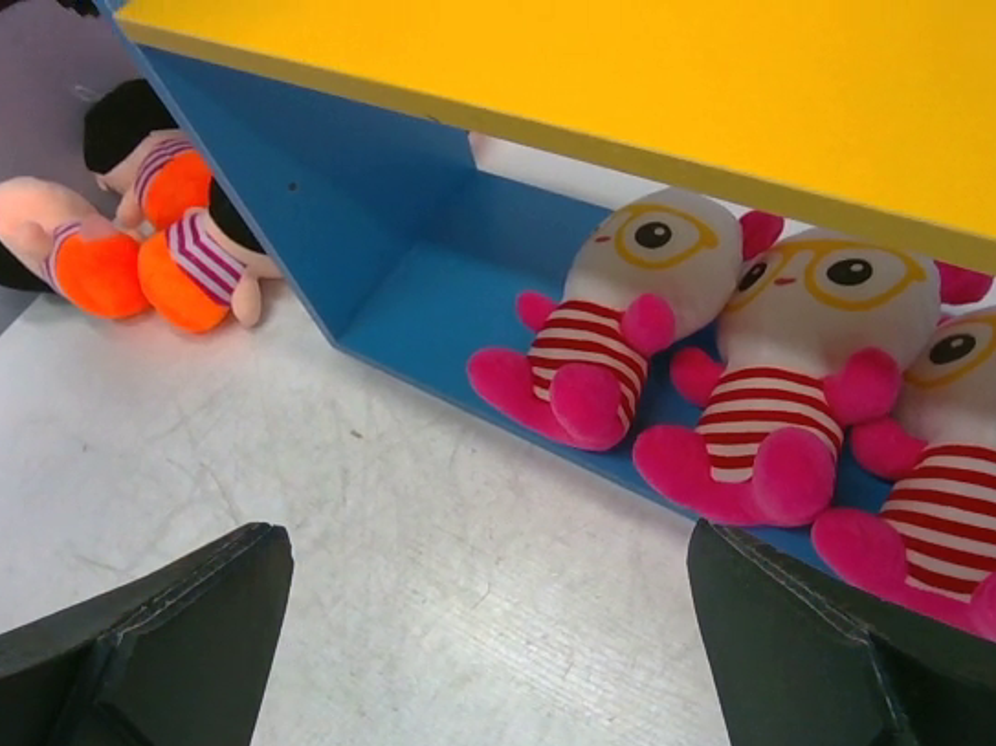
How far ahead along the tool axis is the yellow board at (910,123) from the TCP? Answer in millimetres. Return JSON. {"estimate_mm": 111}
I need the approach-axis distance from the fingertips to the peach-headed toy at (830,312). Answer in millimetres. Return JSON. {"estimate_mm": 208}
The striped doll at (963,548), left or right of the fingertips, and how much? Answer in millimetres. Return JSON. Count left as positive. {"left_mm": -221}
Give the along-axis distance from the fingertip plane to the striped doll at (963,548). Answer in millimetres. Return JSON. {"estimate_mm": 91}
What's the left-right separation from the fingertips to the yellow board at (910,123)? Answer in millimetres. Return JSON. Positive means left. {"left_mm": -119}
